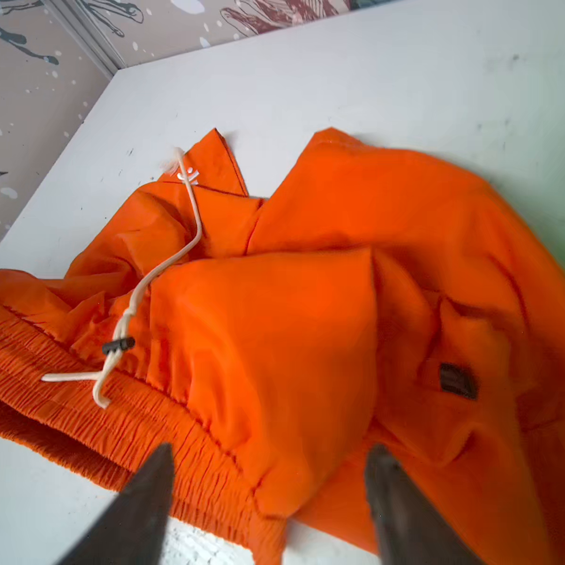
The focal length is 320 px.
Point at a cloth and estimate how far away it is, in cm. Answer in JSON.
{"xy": [367, 310], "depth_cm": 18.6}
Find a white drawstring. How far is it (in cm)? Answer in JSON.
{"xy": [56, 377], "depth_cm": 22.6}
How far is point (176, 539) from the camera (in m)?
0.22
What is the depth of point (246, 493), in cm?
18.7
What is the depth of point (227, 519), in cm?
18.7
